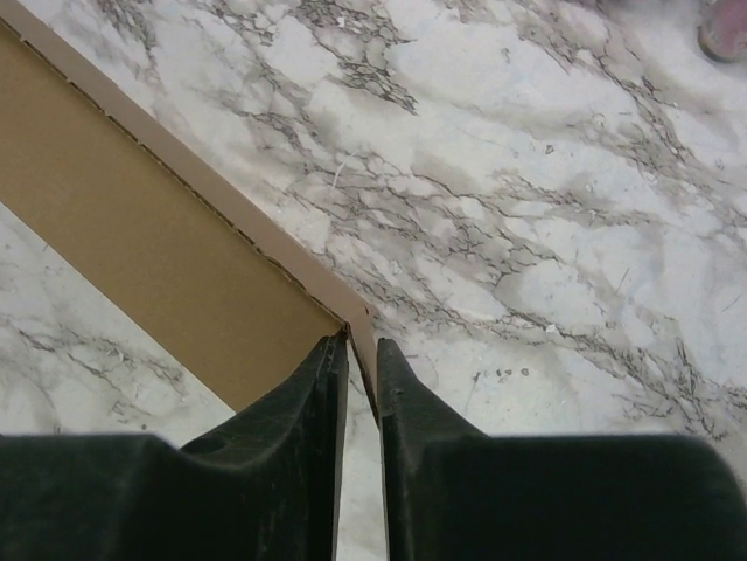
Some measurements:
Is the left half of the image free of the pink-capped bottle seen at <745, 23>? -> Yes.
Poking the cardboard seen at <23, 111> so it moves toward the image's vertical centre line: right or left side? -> Left.
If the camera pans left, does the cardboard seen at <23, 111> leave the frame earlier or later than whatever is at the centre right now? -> Later.
